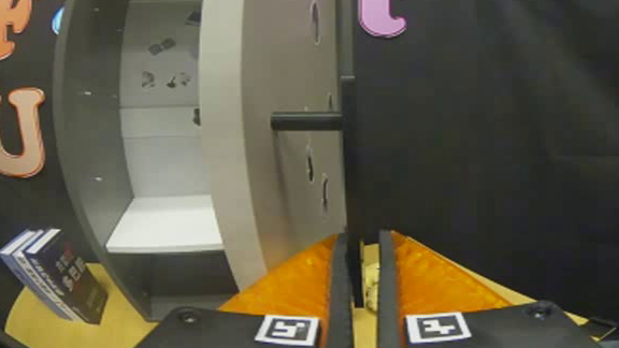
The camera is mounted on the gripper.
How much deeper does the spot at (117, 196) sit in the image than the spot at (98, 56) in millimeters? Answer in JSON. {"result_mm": 119}
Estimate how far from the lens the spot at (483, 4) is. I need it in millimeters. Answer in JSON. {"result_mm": 1026}
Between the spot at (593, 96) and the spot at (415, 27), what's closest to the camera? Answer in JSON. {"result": "spot at (593, 96)"}
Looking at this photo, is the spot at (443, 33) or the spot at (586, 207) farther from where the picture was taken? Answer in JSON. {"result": "spot at (443, 33)"}
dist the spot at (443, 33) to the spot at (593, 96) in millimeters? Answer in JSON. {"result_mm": 570}
